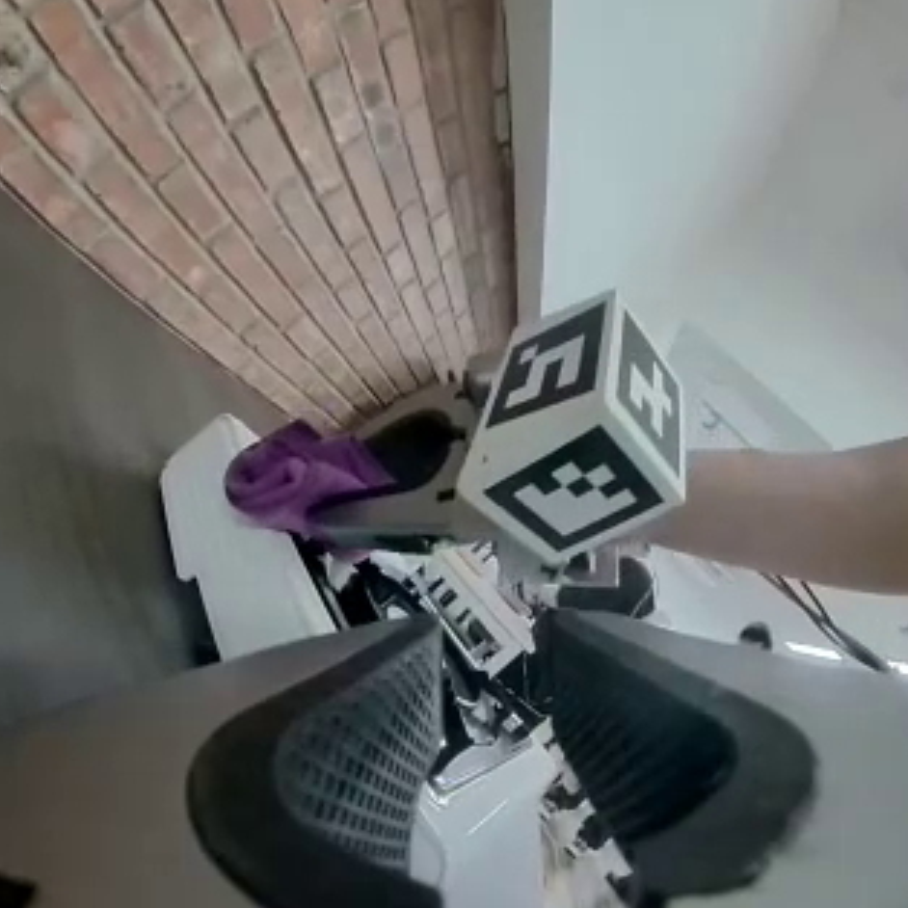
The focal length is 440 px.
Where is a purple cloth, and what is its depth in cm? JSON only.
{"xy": [296, 467], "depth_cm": 21.6}
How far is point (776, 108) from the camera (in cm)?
136.3
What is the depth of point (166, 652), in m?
0.189
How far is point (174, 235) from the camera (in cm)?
48.9
